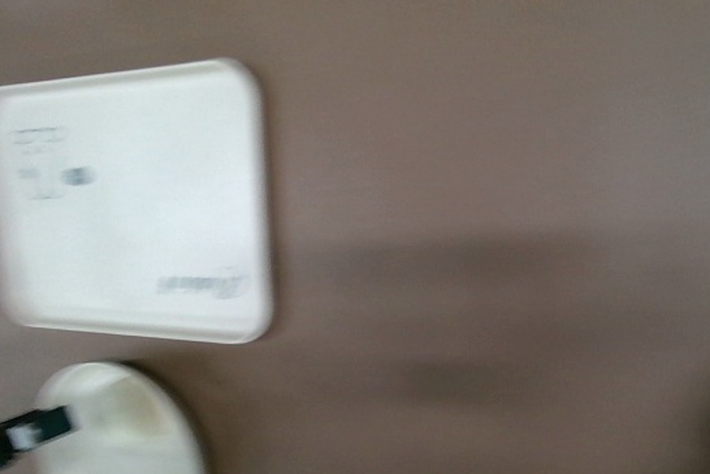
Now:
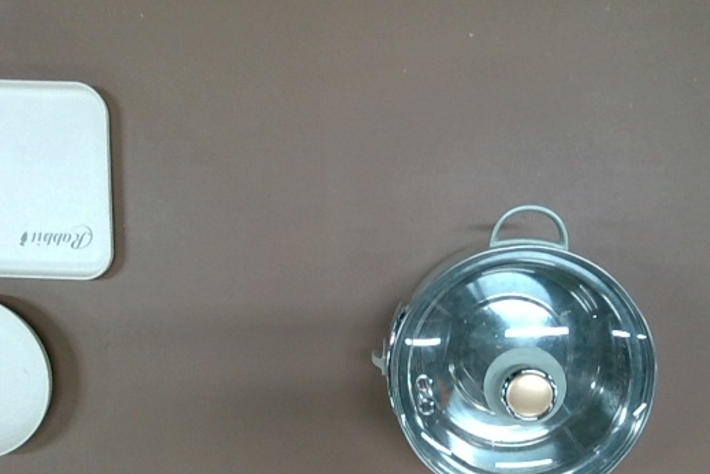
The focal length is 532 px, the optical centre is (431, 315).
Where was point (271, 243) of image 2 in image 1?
[500, 294]
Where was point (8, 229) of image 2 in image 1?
[146, 275]
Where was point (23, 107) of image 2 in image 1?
[158, 105]
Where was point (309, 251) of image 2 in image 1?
[566, 309]
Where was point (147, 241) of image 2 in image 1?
[314, 290]
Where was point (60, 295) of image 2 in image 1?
[210, 360]
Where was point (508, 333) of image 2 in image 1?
out of view
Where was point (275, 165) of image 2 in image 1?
[510, 163]
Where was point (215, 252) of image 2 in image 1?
[411, 308]
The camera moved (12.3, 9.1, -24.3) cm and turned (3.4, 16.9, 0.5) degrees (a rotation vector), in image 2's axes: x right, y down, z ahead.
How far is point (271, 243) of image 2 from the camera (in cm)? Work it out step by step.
Same point in image 1: (500, 294)
Lens distortion: small
Corrected for the turn = (500, 294) rotated by (-3.4, -16.9, -0.5) degrees = (342, 326)
Disparity in y = 326 − 243 = 83 px
Pixels from centre = 326 − 315 = 11 px
Depth = (focal length × move down − pixels from centre × move ahead) ÷ disparity = (532 × 9.1 − 11 × (-24.3)) ÷ 83 = (4841.2 − (-267.3)) ÷ 83 = 5108.5 ÷ 83 = 61.5 cm
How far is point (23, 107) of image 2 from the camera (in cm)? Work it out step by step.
Same point in image 1: (158, 105)
Lens distortion: small
Corrected for the turn = (158, 105) rotated by (-3.4, -16.9, -0.5) degrees = (-75, 100)
Disparity in x = -75 − 23 = -98 px
Pixels from centre = -75 − 431 = -506 px
Depth = (focal length × move right − pixels from centre × move ahead) ÷ disparity = (532 × 12.3 − (-506) × (-24.3)) ÷ (-98) = (6543.6 − 12295.8) ÷ (-98) = -5752.2 ÷ (-98) = 58.7 cm
